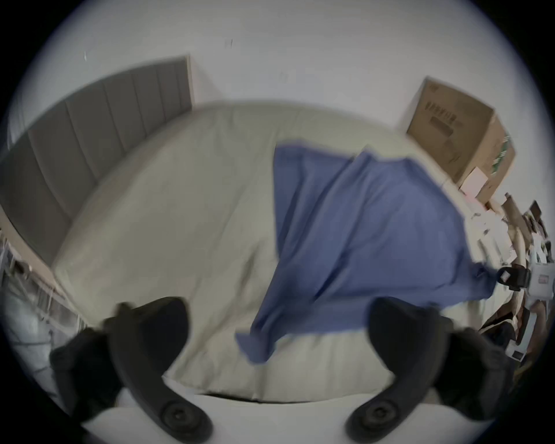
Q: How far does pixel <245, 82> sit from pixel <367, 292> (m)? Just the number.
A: 1.134
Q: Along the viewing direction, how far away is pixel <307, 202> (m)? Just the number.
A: 0.288
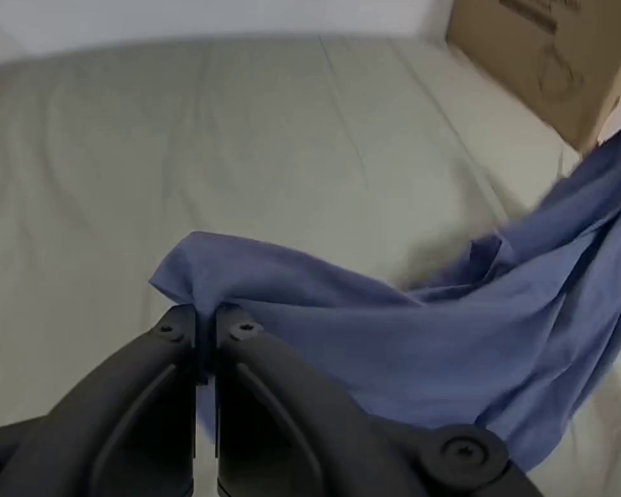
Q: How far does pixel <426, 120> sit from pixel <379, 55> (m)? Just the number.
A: 0.294
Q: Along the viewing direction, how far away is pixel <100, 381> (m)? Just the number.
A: 0.069
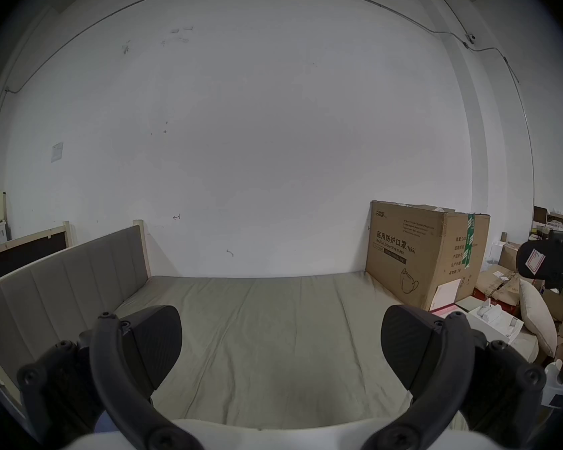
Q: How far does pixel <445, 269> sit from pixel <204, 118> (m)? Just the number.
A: 1.514
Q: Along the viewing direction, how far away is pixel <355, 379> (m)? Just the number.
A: 0.424
